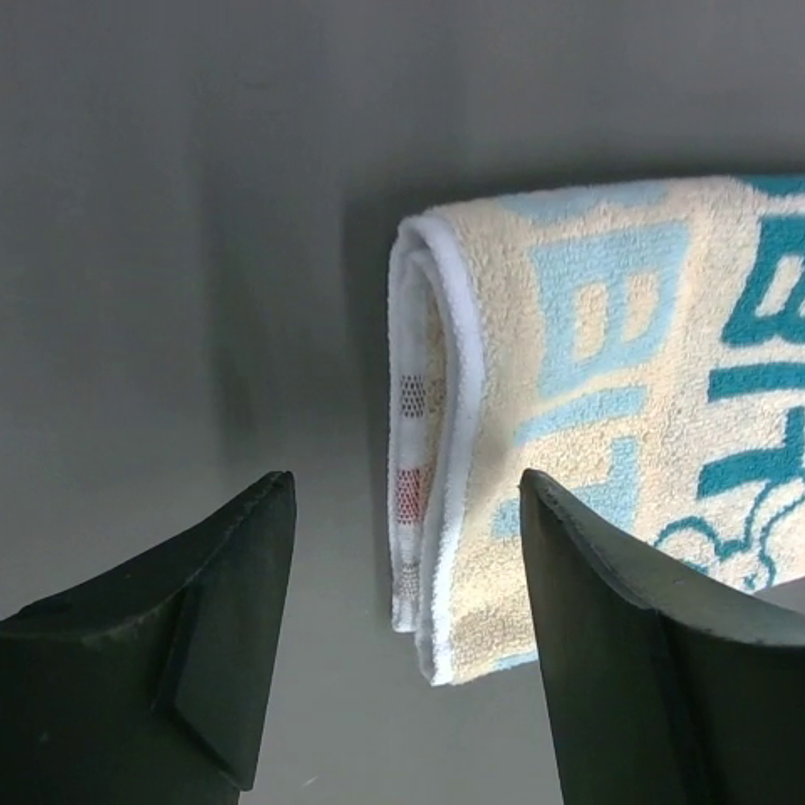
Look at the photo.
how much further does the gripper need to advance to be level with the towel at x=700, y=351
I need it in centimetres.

3.8

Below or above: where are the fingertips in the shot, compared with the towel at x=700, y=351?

below

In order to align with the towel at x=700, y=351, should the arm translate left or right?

right

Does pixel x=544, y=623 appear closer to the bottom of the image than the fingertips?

yes

